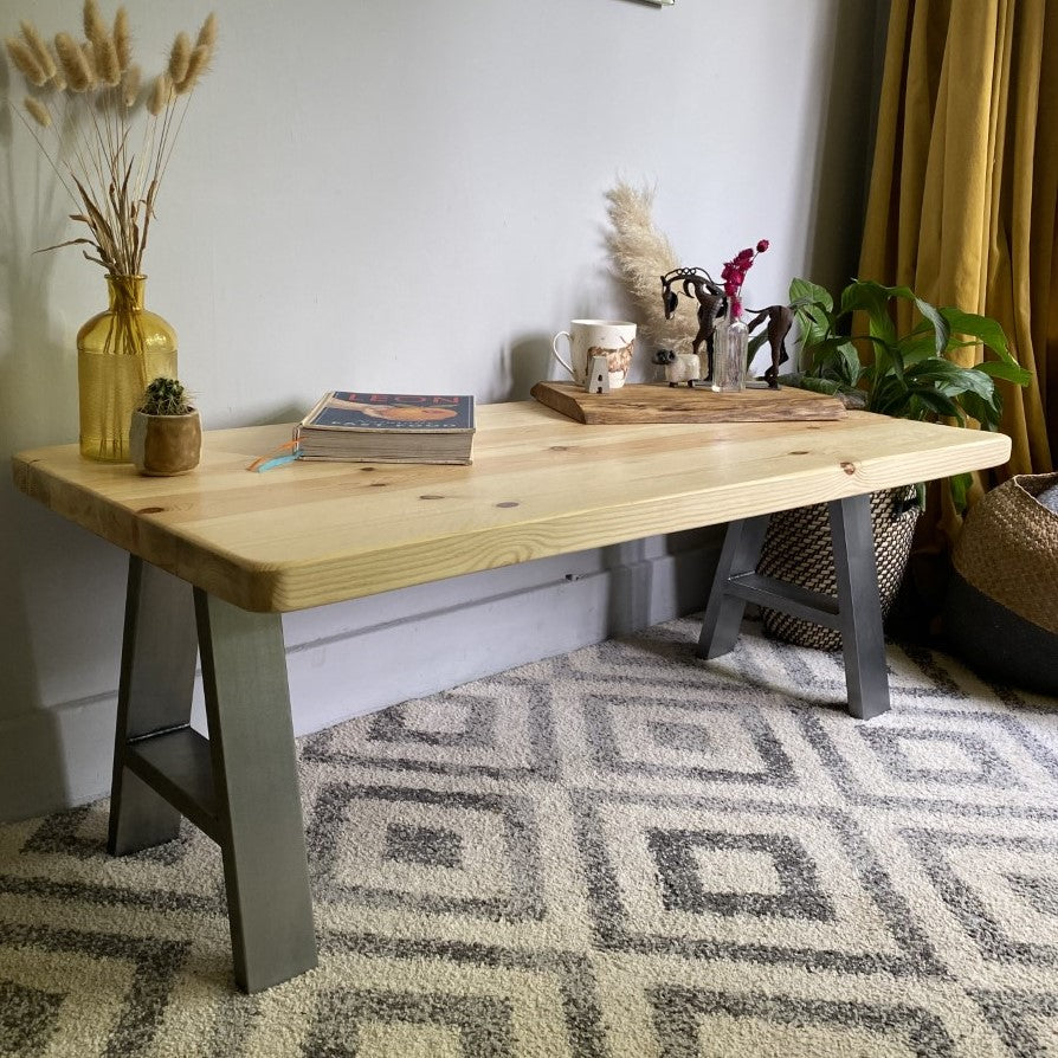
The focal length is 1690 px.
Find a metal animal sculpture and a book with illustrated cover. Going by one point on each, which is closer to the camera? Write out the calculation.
Metal animal sculpture: pixel (704, 305), depth ≈ 231.6 cm
Book with illustrated cover: pixel (388, 427), depth ≈ 187.0 cm
Comparison: 187.0 < 231.6
Closer to the camera: book with illustrated cover
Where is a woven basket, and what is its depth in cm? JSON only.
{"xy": [817, 560], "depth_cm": 248.2}
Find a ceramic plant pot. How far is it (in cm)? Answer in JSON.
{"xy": [166, 443], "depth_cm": 174.2}
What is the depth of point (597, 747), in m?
2.18
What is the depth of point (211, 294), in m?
2.02
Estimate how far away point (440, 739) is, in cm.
219.3
